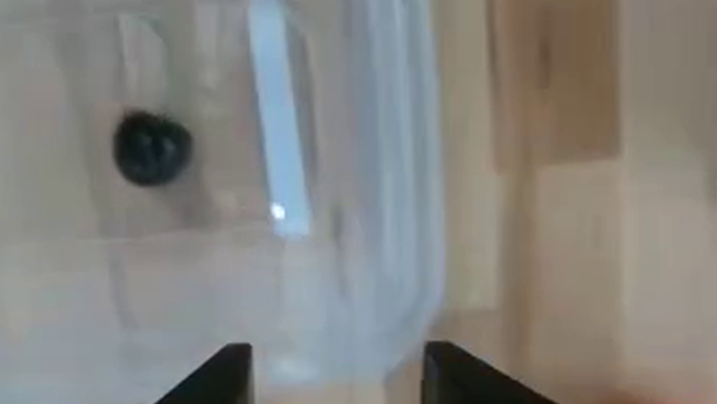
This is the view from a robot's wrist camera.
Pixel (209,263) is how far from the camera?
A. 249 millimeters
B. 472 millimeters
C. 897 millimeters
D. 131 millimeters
A

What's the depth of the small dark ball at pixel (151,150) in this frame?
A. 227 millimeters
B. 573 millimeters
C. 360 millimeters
A

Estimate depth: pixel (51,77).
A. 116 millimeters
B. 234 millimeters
B

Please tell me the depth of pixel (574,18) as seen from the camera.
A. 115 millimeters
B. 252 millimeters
B

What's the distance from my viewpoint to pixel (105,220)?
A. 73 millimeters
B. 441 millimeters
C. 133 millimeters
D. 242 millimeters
D

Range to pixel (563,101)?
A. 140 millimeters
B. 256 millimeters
B

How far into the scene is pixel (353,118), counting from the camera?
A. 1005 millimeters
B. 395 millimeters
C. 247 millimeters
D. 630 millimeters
C

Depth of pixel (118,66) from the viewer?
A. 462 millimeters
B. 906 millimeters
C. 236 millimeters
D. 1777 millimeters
C

